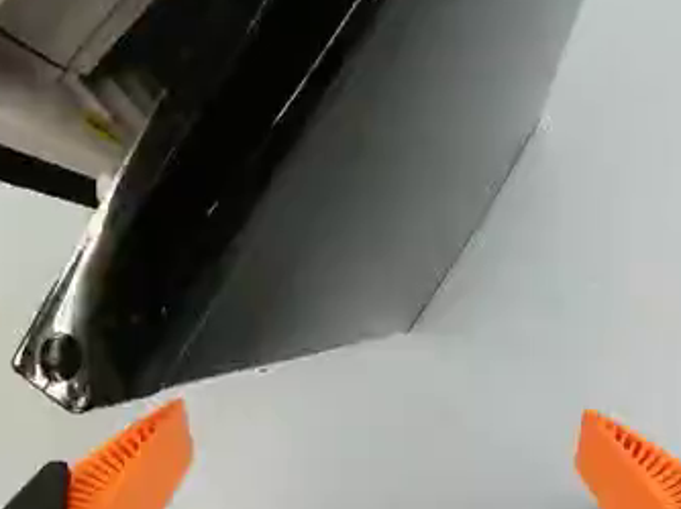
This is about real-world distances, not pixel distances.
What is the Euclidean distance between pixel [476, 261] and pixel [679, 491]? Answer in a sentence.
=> The Euclidean distance from pixel [476, 261] to pixel [679, 491] measures 809 mm.
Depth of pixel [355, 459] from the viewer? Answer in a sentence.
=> The camera sees pixel [355, 459] at a depth of 897 mm.
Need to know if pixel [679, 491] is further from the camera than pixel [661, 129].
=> no
